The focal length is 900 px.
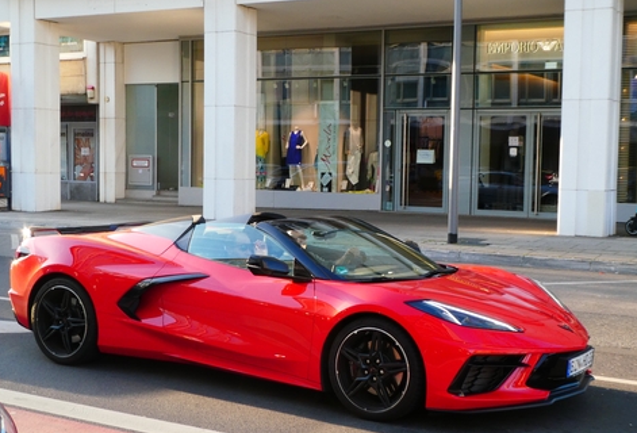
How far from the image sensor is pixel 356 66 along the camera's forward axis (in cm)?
2430

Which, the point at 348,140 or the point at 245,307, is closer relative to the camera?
the point at 245,307

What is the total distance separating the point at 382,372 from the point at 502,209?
57.9 feet

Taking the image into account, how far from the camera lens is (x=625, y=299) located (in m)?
10.6

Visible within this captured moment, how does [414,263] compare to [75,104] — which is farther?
[75,104]

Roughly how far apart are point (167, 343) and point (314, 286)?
1268mm

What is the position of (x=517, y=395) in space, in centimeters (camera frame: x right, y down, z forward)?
(116, 104, 517)

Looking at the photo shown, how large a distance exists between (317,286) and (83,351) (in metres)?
2.07

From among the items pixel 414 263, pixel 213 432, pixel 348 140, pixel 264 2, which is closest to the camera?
pixel 213 432

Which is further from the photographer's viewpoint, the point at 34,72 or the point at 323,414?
the point at 34,72

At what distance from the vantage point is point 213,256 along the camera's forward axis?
6.38 m

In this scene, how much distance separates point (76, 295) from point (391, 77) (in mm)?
17996

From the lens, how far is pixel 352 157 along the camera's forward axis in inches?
969

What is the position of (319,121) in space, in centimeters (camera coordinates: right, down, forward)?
(4, -266, 2504)

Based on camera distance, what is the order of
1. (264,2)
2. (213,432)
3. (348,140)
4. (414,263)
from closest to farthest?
(213,432) < (414,263) < (264,2) < (348,140)

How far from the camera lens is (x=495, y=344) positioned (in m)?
5.15

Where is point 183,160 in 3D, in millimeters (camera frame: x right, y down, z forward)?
(-4024, -1668, 26707)

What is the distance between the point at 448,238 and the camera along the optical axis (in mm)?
15827

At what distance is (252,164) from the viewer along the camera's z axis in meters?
20.7

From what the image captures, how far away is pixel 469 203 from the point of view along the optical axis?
23.0 meters

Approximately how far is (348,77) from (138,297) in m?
18.7

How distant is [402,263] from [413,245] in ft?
2.43

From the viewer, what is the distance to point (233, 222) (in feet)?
21.6
